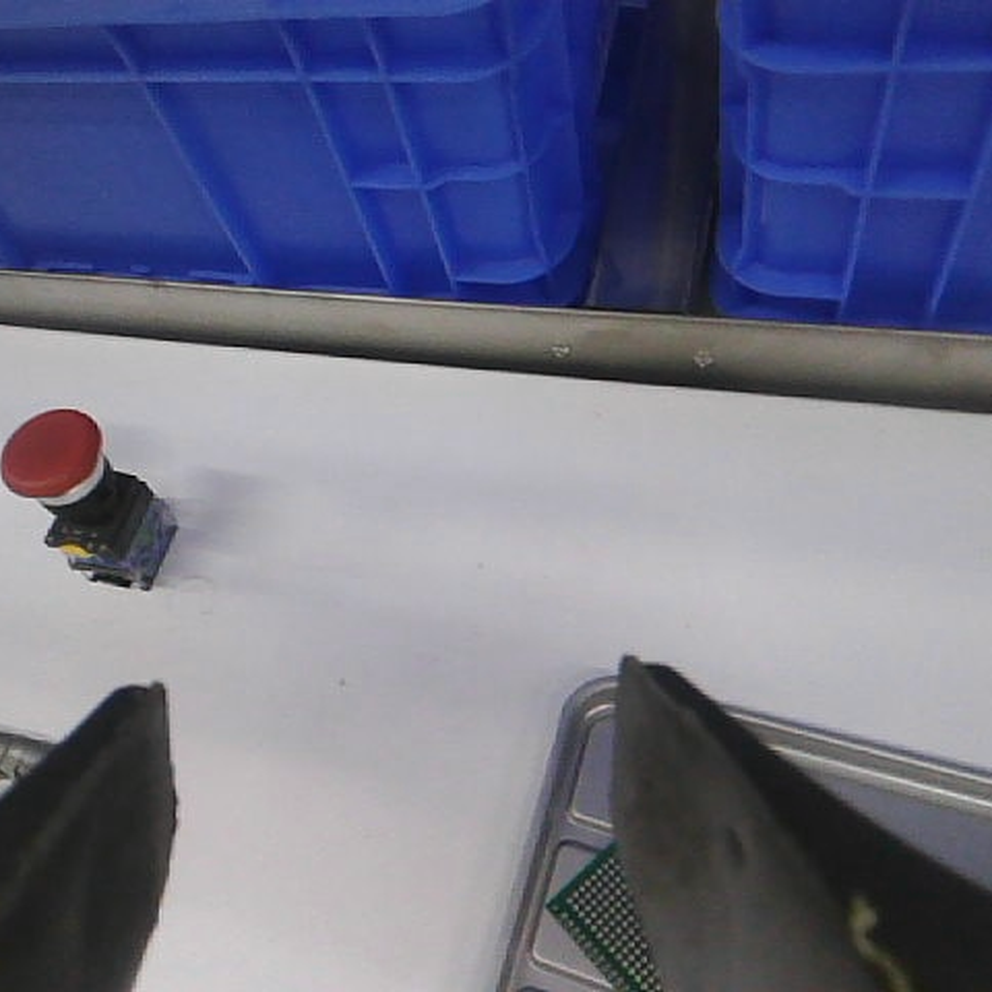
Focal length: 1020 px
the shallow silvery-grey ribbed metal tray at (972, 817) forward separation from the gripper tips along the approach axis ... 149 millimetres.
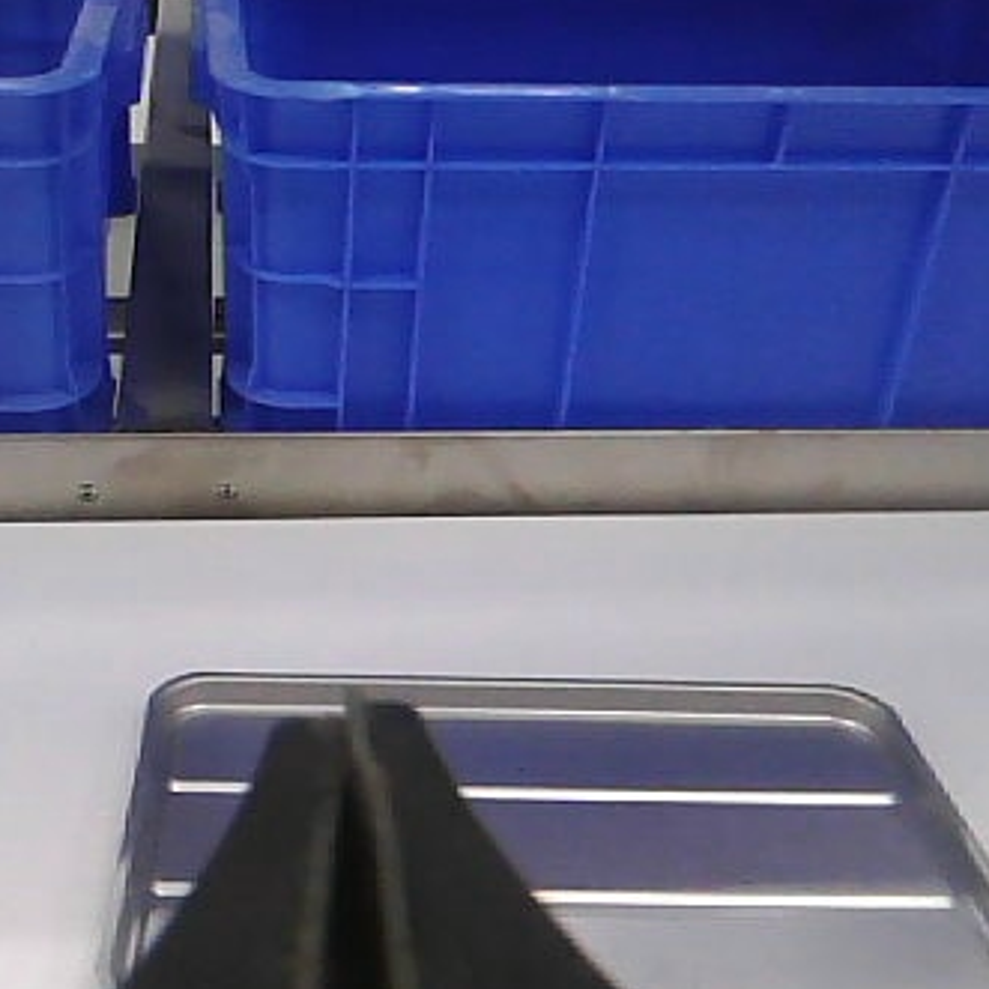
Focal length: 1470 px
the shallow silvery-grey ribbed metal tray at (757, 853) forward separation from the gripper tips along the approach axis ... 250 millimetres.
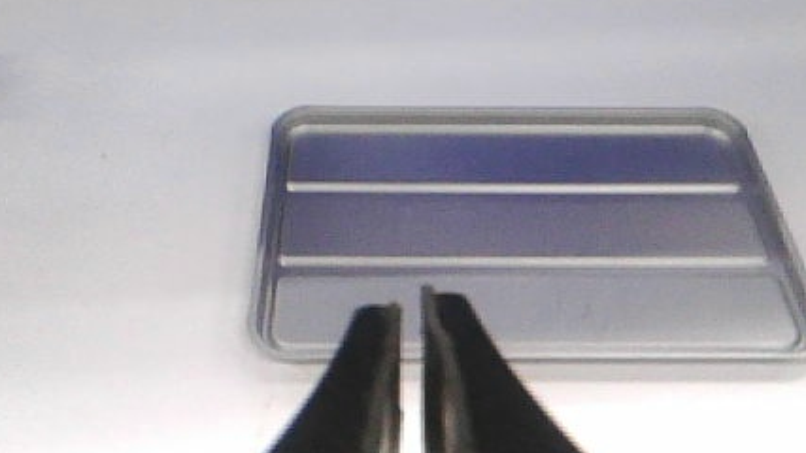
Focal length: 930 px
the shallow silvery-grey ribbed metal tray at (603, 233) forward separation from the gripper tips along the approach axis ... 281 millimetres.
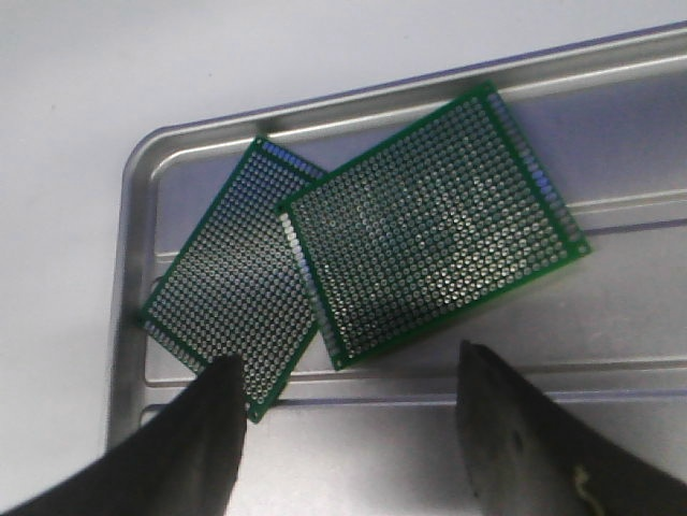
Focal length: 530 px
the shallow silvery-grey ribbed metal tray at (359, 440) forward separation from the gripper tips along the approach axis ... 28 millimetres.
